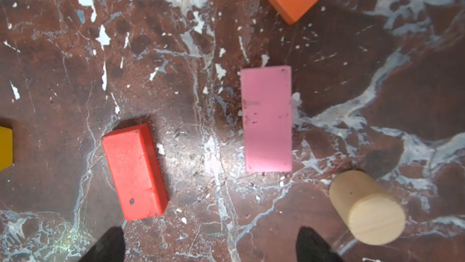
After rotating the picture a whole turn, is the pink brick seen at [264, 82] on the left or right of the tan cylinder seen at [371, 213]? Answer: left
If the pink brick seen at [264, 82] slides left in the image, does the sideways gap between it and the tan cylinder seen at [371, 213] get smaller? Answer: no
